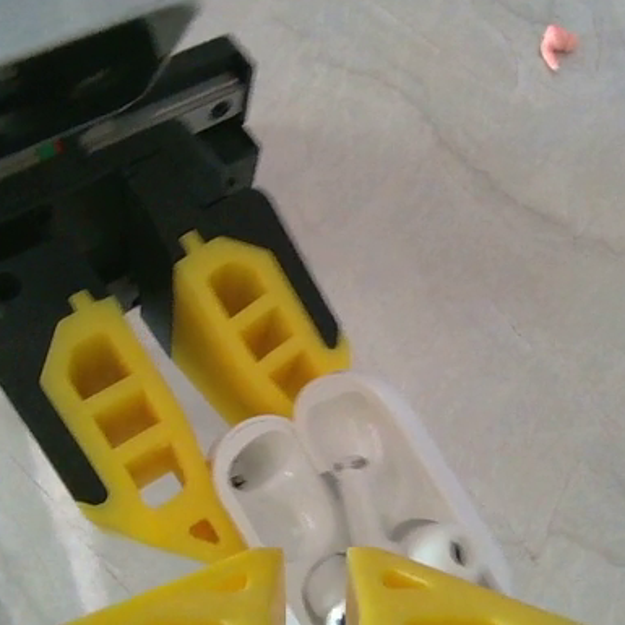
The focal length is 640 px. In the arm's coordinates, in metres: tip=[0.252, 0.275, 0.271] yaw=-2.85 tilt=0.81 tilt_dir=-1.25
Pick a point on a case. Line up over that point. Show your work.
Case: pixel (346, 437)
Spot straight below the gripper: (319, 580)
Error right in the picture ~ 0.006 m
Error up in the picture ~ 0.025 m
Picture right, in the arm's axes = (cos(yaw), sin(yaw)) = (cos(-2.85), sin(-2.85)) = (-0.958, -0.287)
Picture up, in the arm's axes = (-sin(yaw), cos(yaw)) = (0.287, -0.958)
Move = error right * picture right + error up * picture up = 0.006 * (-0.958, -0.287) + 0.025 * (0.287, -0.958) = (0.001, -0.026) m
New position = tip + move = (0.252, 0.275) + (0.001, -0.026) = (0.253, 0.249) m
Length of the move = sqrt(0.001**2 + (-0.026)**2) = 0.026 m
Already lined up (within 0.02 m)? 0.026 >= 0.02, so no
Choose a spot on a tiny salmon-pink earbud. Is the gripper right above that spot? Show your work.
Tiny salmon-pink earbud: pixel (552, 46)
Spot straight below the gripper: (319, 580)
Error right in the picture ~ 0.159 m
Error up in the picture ~ 0.334 m
Picture right, in the arm's axes = (cos(yaw), sin(yaw)) = (cos(-2.85), sin(-2.85)) = (-0.958, -0.287)
Picture up, in the arm's axes = (-sin(yaw), cos(yaw)) = (0.287, -0.958)
Move = error right * picture right + error up * picture up = 0.159 * (-0.958, -0.287) + 0.334 * (0.287, -0.958) = (-0.056, -0.366) m
New position = tip + move = (0.252, 0.275) + (-0.056, -0.366) = (0.196, -0.091) m
Length of the move = sqrt((-0.056)**2 + (-0.366)**2) = 0.370 m
Lined up (within 0.02 m)? 0.370 >= 0.02, so no
